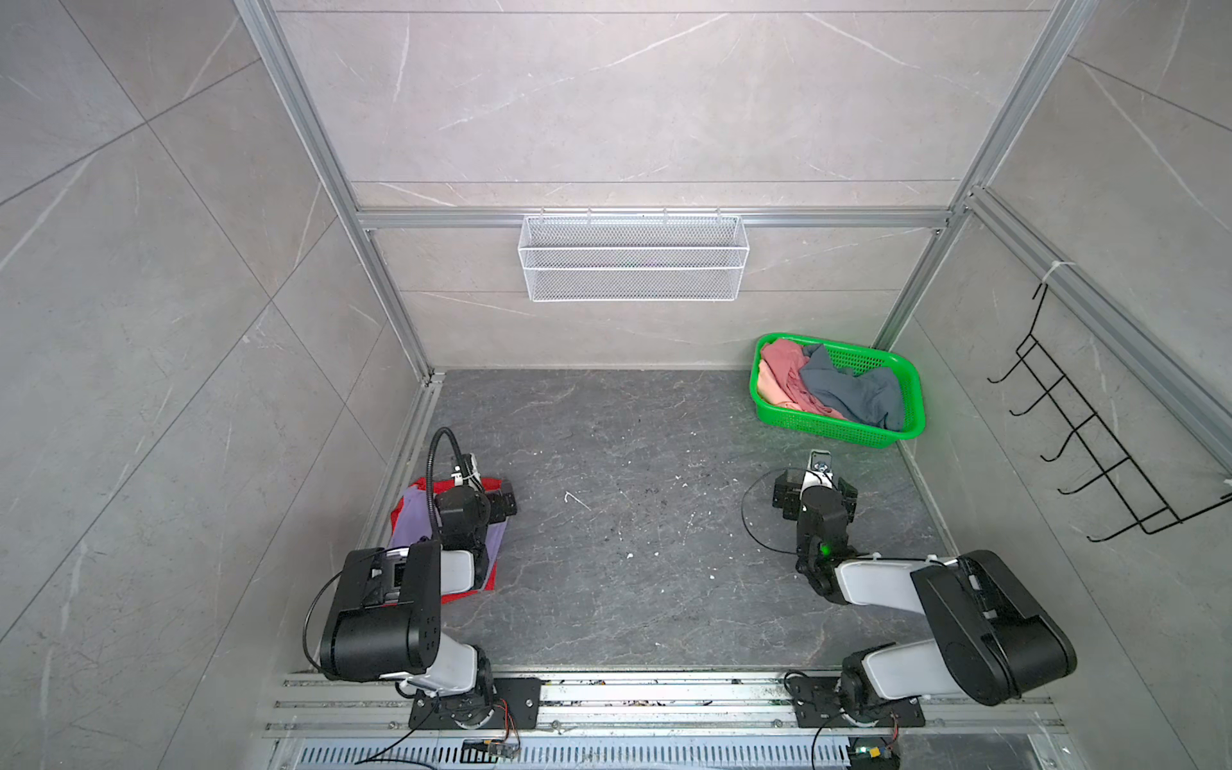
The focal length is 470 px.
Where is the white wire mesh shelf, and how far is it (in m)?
(553, 263), 0.895 m
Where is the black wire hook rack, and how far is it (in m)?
(1043, 366), 0.763 m
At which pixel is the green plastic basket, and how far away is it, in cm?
(846, 357), 115.9 cm
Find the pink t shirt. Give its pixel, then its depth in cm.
(781, 381), 105.9 cm
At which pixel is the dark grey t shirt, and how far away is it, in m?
(873, 398), 1.080 m
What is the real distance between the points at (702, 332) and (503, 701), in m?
0.881
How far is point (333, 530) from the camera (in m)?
0.879
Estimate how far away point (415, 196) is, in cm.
90.9
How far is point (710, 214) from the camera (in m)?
0.912
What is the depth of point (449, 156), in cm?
85.6
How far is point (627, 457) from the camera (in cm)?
105.6
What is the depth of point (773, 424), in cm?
109.9
